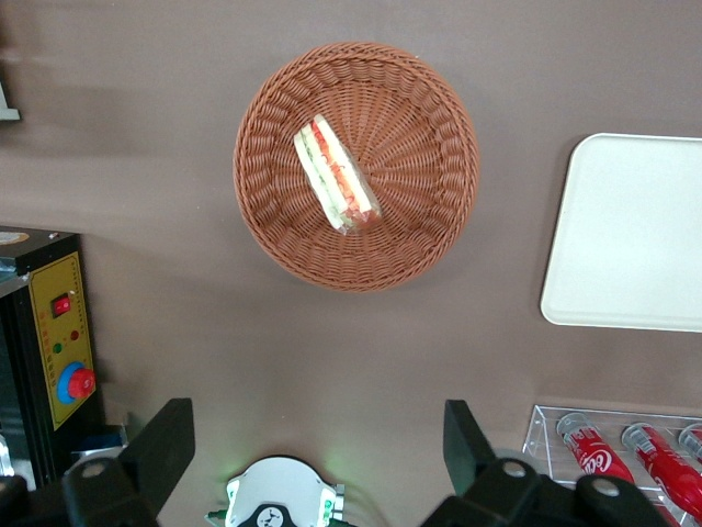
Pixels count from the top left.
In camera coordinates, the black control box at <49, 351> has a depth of 54.6 cm.
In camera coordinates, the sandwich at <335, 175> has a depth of 46.7 cm.
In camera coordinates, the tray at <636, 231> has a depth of 57.3 cm.
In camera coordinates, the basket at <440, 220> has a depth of 54.2 cm.
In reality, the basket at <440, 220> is 29.0 cm wide.
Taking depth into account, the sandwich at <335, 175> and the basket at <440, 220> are 15.6 cm apart.
